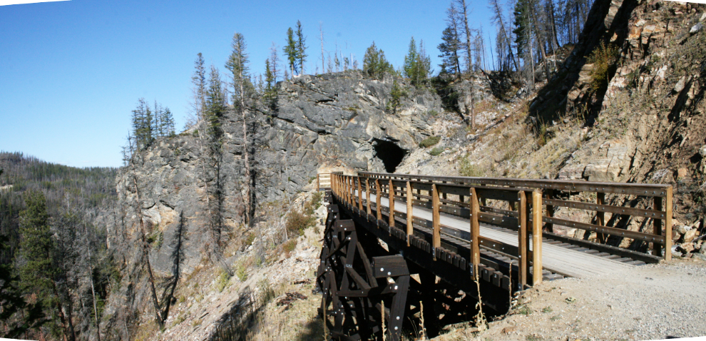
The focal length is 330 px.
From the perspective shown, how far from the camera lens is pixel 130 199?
1473 inches

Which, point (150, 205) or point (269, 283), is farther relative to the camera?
point (150, 205)

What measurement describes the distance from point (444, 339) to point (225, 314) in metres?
15.4

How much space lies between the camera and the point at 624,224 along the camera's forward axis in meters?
6.12

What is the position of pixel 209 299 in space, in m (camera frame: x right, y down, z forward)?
(-9.45, 8.46, 21.38)

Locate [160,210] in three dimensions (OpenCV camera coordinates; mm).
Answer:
(-20209, 4162, 34188)

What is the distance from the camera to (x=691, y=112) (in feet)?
22.9

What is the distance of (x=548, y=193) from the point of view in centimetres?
587

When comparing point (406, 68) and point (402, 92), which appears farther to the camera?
point (406, 68)

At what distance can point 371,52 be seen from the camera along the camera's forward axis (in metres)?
43.5

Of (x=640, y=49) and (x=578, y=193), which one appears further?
(x=640, y=49)

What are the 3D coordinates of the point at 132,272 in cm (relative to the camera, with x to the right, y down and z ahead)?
(-2265, 1046, 3347)

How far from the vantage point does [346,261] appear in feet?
29.2

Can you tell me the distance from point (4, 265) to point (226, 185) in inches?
677

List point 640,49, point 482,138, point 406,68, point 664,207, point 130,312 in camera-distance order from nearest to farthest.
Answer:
point 664,207, point 640,49, point 482,138, point 130,312, point 406,68

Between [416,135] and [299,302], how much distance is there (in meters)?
24.3

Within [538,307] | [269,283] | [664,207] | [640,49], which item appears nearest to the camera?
[538,307]

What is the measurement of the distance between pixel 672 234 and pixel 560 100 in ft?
43.3

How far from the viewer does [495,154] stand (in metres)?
17.1

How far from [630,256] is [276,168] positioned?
30261mm

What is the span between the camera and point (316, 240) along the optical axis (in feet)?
64.2

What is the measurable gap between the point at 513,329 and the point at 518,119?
2060cm

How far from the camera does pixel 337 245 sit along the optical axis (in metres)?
10.4
